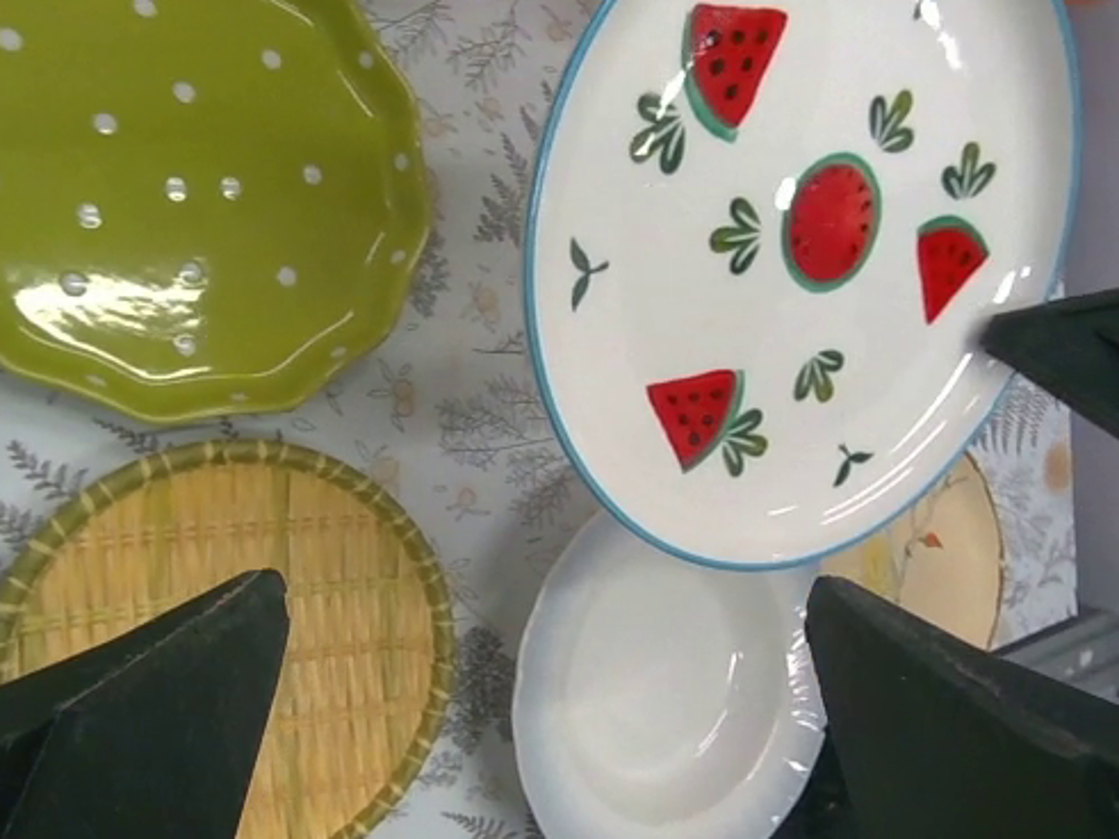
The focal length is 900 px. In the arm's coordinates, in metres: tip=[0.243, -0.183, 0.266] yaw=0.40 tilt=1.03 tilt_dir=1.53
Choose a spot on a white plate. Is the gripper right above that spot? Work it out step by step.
White plate: pixel (712, 283)
Going straight down, the gripper lands at: (200, 538)
Error right in the image ~ 0.102 m
Error up in the image ~ 0.079 m
Image right, in the arm's axes = (cos(yaw), sin(yaw)) = (cos(0.40), sin(0.40)) = (0.921, 0.389)
Image up, in the arm's axes = (-sin(yaw), cos(yaw)) = (-0.389, 0.921)
Move = error right * image right + error up * image up = 0.102 * (0.921, 0.389) + 0.079 * (-0.389, 0.921) = (0.063, 0.112) m
New position = tip + move = (0.243, -0.183) + (0.063, 0.112) = (0.306, -0.071) m
Distance to move = sqrt(0.063**2 + 0.112**2) = 0.129 m
Lined up (within 0.02 m)? 0.129 >= 0.02, so no
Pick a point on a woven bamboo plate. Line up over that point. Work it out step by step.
Woven bamboo plate: pixel (199, 514)
Going straight down, the gripper lands at: (200, 538)
Error right in the image ~ -0.001 m
Error up in the image ~ 0.009 m
Image right, in the arm's axes = (cos(yaw), sin(yaw)) = (cos(0.40), sin(0.40)) = (0.921, 0.389)
Image up, in the arm's axes = (-sin(yaw), cos(yaw)) = (-0.389, 0.921)
Move = error right * image right + error up * image up = -0.001 * (0.921, 0.389) + 0.009 * (-0.389, 0.921) = (-0.004, 0.008) m
New position = tip + move = (0.243, -0.183) + (-0.004, 0.008) = (0.239, -0.175) m
Distance to move = sqrt((-0.004)**2 + 0.008**2) = 0.009 m
Already lined up (within 0.02 m)? 0.009 < 0.02, so yes
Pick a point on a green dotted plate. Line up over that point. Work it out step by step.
Green dotted plate: pixel (149, 165)
Going straight down, the gripper lands at: (200, 538)
Error right in the image ~ -0.020 m
Error up in the image ~ 0.140 m
Image right, in the arm's axes = (cos(yaw), sin(yaw)) = (cos(0.40), sin(0.40)) = (0.921, 0.389)
Image up, in the arm's axes = (-sin(yaw), cos(yaw)) = (-0.389, 0.921)
Move = error right * image right + error up * image up = -0.020 * (0.921, 0.389) + 0.140 * (-0.389, 0.921) = (-0.073, 0.121) m
New position = tip + move = (0.243, -0.183) + (-0.073, 0.121) = (0.170, -0.062) m
Distance to move = sqrt((-0.073)**2 + 0.121**2) = 0.141 m
Already lined up (within 0.02 m)? 0.141 >= 0.02, so no
